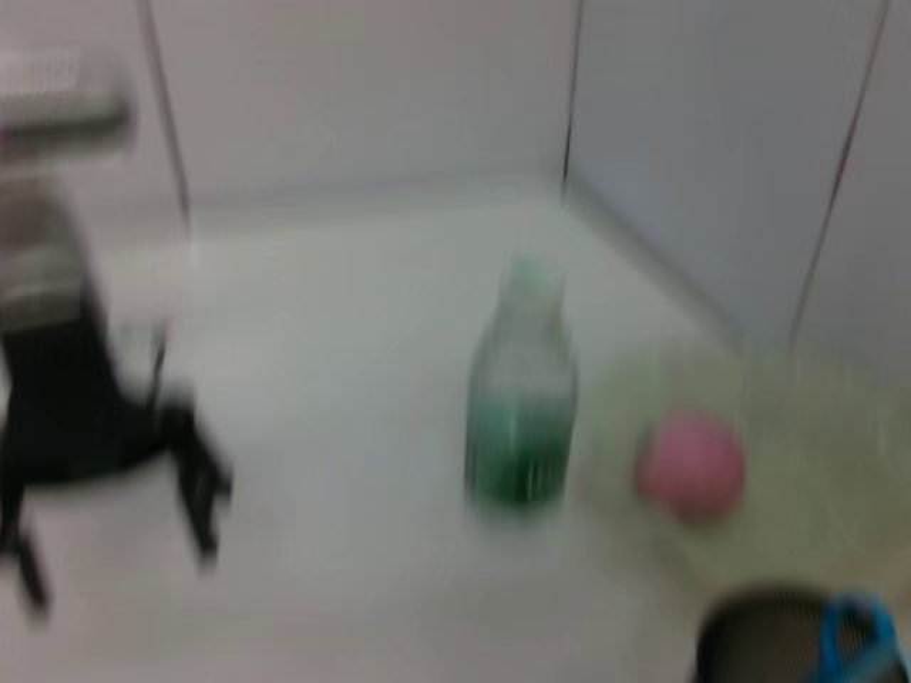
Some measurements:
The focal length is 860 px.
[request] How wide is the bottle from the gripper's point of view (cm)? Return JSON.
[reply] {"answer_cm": 5.8}
